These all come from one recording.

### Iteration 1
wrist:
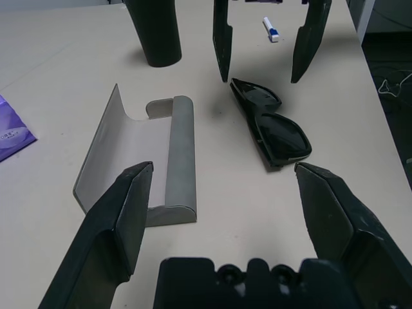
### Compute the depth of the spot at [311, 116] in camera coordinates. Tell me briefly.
Maybe 27.1 centimetres.

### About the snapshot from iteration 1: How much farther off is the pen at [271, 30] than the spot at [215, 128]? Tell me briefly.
15.4 centimetres.

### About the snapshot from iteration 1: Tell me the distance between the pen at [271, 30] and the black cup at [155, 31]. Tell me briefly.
Estimated: 20.2 centimetres.


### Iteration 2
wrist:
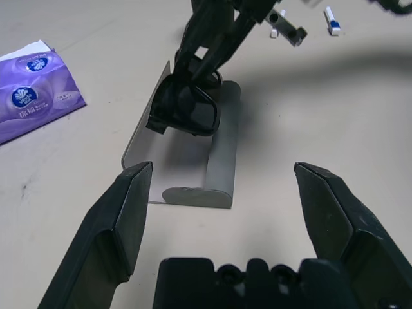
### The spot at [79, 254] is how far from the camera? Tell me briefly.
Approximately 6.7 centimetres.

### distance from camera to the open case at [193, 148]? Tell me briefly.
Maybe 25.1 centimetres.

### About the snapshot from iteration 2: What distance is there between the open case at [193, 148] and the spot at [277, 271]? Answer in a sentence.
My estimate is 19.3 centimetres.

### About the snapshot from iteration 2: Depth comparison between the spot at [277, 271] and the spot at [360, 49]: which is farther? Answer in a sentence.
The spot at [360, 49] is further.

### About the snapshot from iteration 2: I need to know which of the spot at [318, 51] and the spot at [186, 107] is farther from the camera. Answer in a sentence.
The spot at [318, 51] is more distant.

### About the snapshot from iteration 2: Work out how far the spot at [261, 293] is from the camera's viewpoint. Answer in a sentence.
That's 5.8 centimetres.

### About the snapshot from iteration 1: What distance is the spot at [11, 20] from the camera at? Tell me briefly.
Somewhere near 83.5 centimetres.

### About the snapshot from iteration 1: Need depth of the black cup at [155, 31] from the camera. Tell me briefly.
37.3 centimetres.

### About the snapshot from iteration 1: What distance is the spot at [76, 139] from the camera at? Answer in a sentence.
I'd say 30.7 centimetres.

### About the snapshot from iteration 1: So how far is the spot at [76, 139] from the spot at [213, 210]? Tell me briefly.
~20.4 centimetres

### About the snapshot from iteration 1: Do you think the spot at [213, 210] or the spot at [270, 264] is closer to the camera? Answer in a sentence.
The spot at [270, 264] is nearer the lens.

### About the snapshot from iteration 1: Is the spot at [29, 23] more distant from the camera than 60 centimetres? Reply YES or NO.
YES

